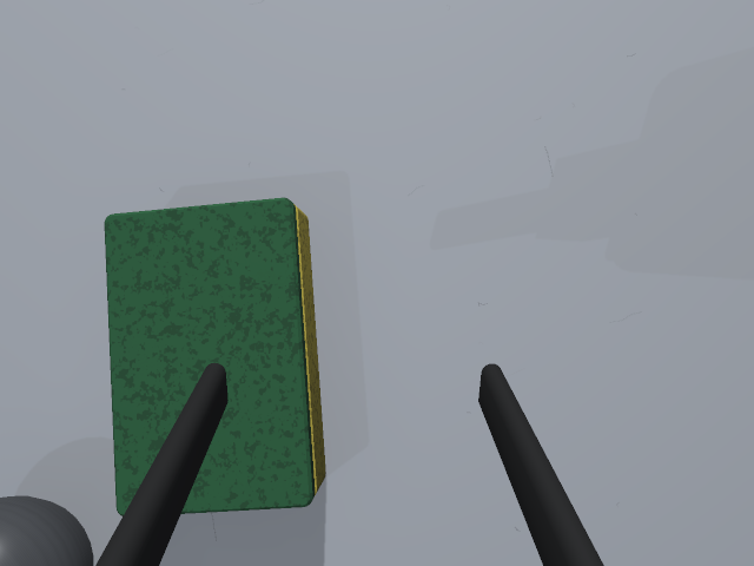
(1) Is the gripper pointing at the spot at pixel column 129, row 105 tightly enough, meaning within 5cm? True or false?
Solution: false
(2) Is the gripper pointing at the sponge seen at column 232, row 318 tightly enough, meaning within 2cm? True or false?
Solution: false
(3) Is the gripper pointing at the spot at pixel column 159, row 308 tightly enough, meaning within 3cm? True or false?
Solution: false
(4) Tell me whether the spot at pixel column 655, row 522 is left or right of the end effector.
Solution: right
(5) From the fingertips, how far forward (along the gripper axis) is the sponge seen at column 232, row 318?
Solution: about 0.059m
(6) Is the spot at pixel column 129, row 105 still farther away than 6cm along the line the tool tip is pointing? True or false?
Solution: true
